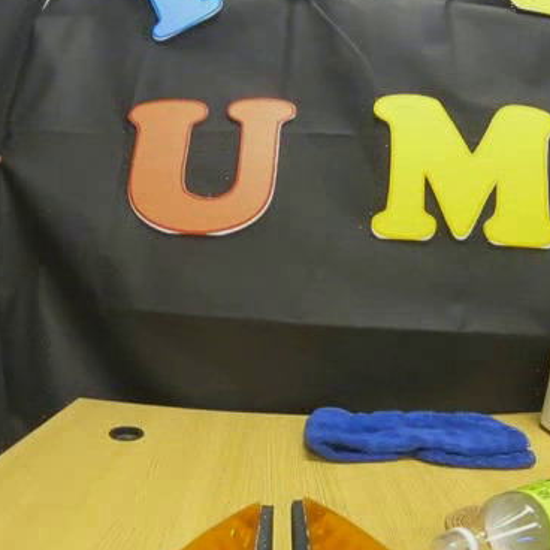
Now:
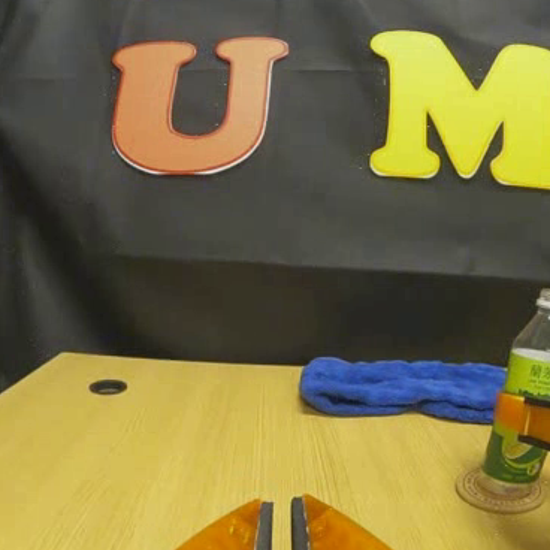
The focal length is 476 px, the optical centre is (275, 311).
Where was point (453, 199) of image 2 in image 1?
[448, 259]
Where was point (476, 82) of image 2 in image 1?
[472, 145]
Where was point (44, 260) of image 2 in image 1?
[61, 310]
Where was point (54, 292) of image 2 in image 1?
[72, 343]
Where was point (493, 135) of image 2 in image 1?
[487, 197]
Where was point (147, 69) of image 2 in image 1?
[161, 127]
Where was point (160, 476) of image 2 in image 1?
[182, 517]
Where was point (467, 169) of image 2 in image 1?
[461, 231]
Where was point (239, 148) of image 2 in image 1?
[249, 210]
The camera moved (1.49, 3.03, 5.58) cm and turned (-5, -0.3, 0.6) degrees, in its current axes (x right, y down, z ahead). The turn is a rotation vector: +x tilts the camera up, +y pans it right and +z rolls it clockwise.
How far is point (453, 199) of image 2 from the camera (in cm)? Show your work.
Match in image 1: (448, 259)
Lens distortion: too large to triangulate
Depth by eye ≈ 69.1 cm
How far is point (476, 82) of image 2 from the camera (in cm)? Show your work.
Match in image 1: (472, 145)
Lens distortion: too large to triangulate
Depth by eye ≈ 65.8 cm
